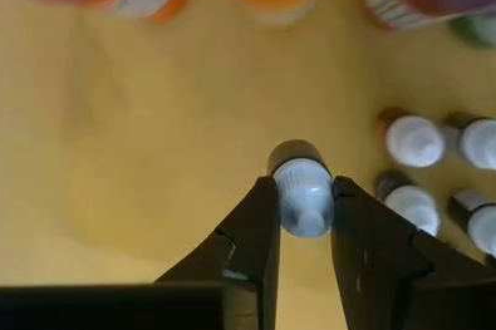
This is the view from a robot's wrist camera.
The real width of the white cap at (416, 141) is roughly 2.0 centimetres.
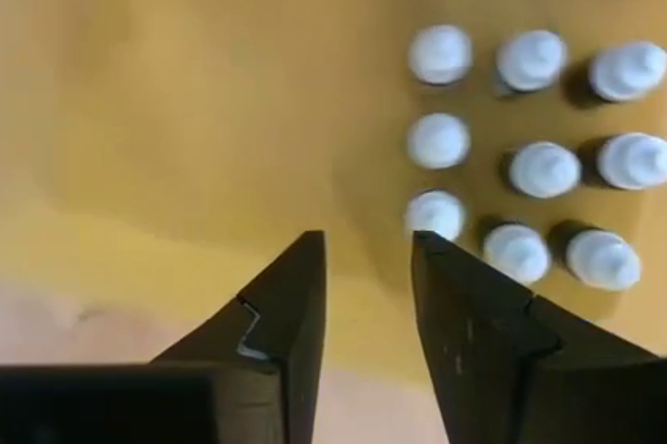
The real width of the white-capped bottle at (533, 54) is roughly 2.1 centimetres.
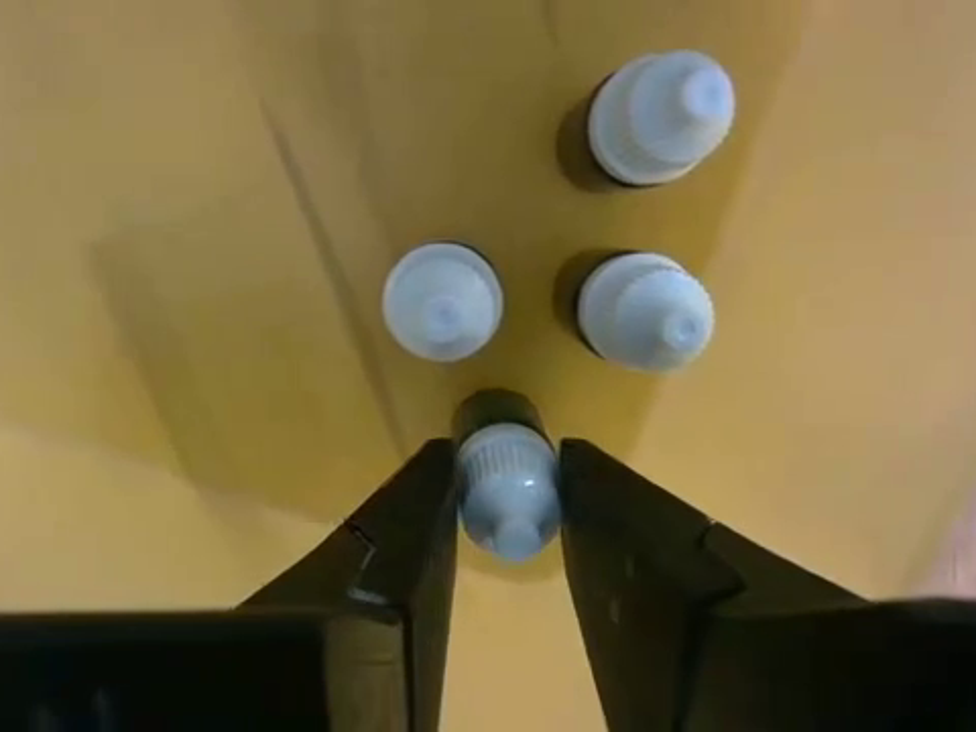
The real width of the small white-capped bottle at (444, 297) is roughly 1.7 centimetres.
